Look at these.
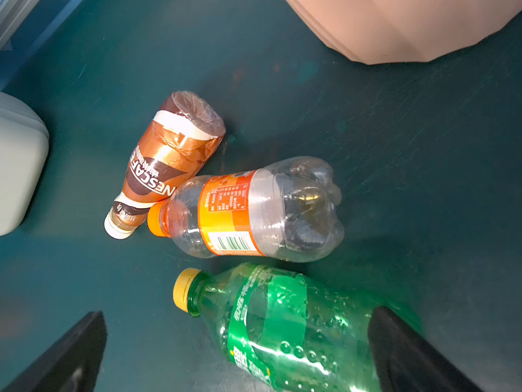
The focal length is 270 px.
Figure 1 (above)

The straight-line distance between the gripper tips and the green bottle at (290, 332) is 7.0 cm.
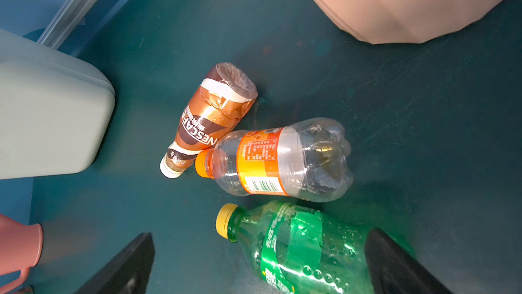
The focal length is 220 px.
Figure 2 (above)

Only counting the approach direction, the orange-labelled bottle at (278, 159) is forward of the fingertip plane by 7.9 cm.
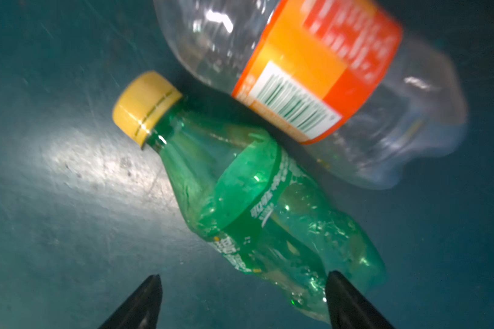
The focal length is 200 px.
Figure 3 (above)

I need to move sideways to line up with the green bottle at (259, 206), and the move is 1.1 cm to the right.
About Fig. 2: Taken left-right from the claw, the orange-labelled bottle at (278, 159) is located 2.4 cm to the right.
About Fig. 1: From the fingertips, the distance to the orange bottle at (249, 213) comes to 8.1 cm.
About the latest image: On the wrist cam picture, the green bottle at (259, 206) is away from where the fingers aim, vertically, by 3.7 cm up.
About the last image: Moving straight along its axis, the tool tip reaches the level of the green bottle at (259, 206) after 0.8 cm.
